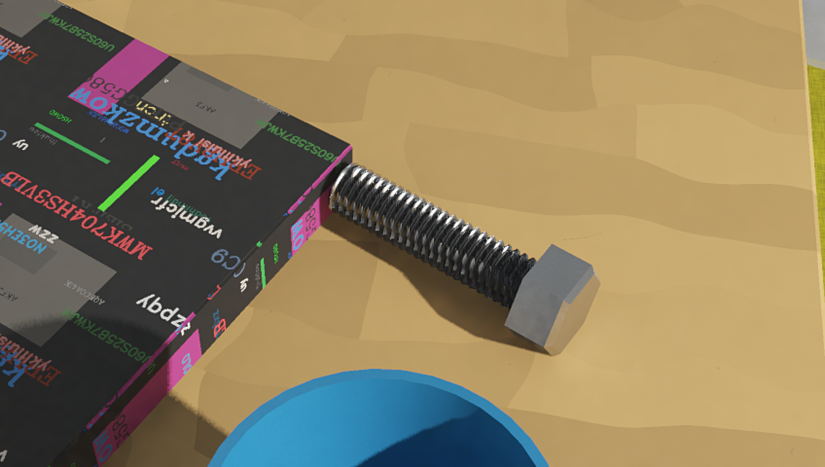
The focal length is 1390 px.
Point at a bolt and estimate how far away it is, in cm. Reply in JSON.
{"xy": [474, 258], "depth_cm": 46.4}
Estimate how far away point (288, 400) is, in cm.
34.8
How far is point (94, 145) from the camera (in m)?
0.49
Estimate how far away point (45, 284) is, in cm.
44.9
